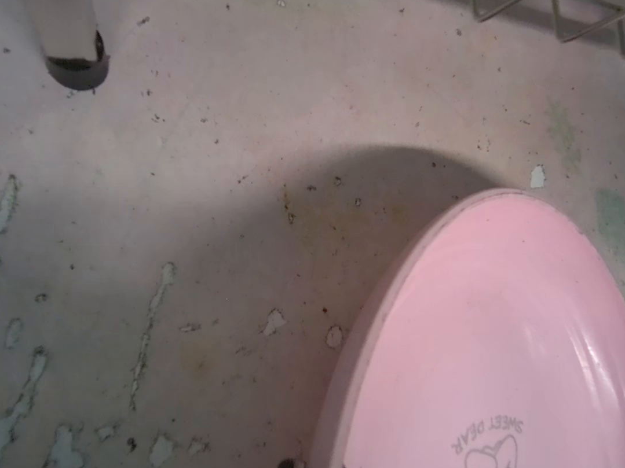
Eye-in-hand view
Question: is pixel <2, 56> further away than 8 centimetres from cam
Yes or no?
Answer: Yes.

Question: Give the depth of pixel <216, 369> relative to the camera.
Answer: Looks like 12.2 centimetres.

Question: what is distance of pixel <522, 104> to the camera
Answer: Around 19.4 centimetres.

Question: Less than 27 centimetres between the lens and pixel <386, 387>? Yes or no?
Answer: Yes.

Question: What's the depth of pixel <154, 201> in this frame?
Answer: Roughly 12.1 centimetres from the viewpoint.

